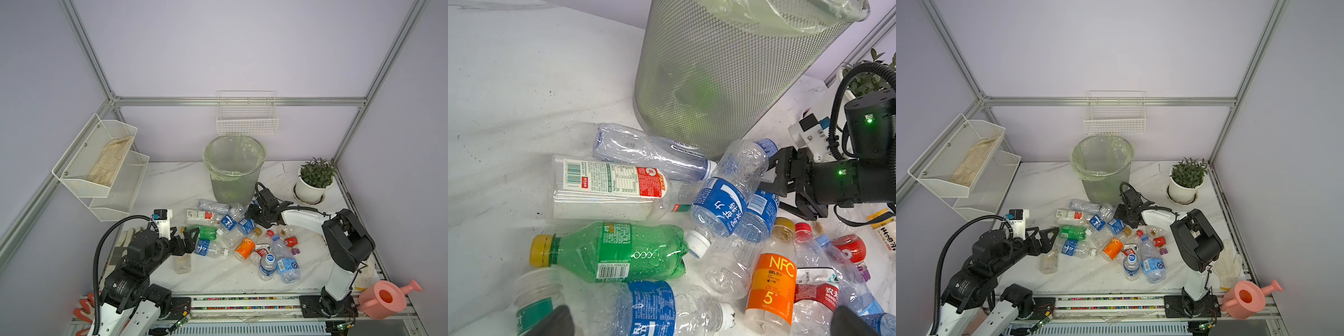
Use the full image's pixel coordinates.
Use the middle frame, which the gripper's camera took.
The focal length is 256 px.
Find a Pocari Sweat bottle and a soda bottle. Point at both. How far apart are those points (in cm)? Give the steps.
Pocari Sweat bottle: at (646, 321), depth ≈ 24.4 cm
Soda bottle: at (618, 253), depth ≈ 26.4 cm
Difference across the image ≈ 6.5 cm
Depth difference = 26.4 - 24.4 = 2.0 cm
Total distance = √(difference across the image² + depth difference²) = √(6.5² + 2.0²) = 6.8 cm
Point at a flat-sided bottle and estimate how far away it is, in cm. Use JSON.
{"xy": [603, 187], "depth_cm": 28.4}
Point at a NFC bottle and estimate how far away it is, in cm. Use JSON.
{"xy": [770, 290], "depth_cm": 31.2}
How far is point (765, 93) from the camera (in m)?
0.33
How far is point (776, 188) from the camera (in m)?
0.35
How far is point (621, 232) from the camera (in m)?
0.28
